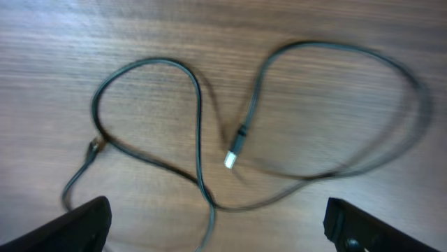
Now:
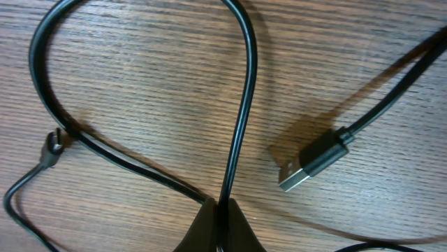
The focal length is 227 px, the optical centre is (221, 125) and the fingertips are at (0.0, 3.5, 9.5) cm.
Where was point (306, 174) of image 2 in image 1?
[234, 155]
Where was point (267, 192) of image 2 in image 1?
[220, 174]
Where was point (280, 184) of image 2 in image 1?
[224, 166]
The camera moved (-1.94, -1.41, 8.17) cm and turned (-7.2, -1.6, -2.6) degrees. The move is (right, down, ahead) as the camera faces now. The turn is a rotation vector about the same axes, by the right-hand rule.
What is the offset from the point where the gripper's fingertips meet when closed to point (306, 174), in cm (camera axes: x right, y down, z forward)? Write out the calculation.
Same point in image 1: (234, 155)
Lens distortion: small
Corrected for the turn = (234, 155) rotated by (7.2, 1.6, 2.6) degrees = (240, 127)
Shift in x = 240 − 306 = -66 px
Pixels from centre = 240 − 221 = 19 px
Depth = (focal length × move right − pixels from centre × move ahead) / shift = (227 × (-1.94) − 19 × 8.17) / (-66) = (-440.38 − 155.23) / (-66) = -595.61 / (-66) = 9.0 cm
Right of the camera = (x − centre x) × depth / focal length = (306 − 221) × 9.0 / 227 = 3.4 cm
Down from the camera = (y − centre y) × depth / focal length = (174 − 125) × 9.0 / 227 = 1.9 cm
Offset = (right, down, depth) − fingertips = (3.4, 1.9, 9.0) − (0.0, 3.5, 9.5) = (3.4, -1.6, -0.5) cm
Between the fingers? maybe
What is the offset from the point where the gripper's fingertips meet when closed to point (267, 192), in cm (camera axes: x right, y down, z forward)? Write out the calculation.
Same point in image 1: (220, 174)
Lens distortion: small
Corrected for the turn = (220, 174) rotated by (7.2, 1.6, 2.6) degrees = (225, 145)
Shift in y = 145 − 192 = -47 px
Pixels from centre = 145 − 125 = 20 px
Depth = (focal length × move down − pixels from centre × move ahead) / shift = (227 × (-1.41) − 20 × 8.17) / (-47) = (-320.07 − 163.4) / (-47) = -483.47 / (-47) = 10.3 cm
Right of the camera = (x − centre x) × depth / focal length = (267 − 221) × 10.3 / 227 = 2.1 cm
Down from the camera = (y − centre y) × depth / focal length = (192 − 125) × 10.3 / 227 = 3.0 cm
Offset = (right, down, depth) − fingertips = (2.1, 3.0, 10.3) − (0.0, 3.5, 9.5) = (2.1, -0.5, 0.8) cm
Between the fingers? maybe
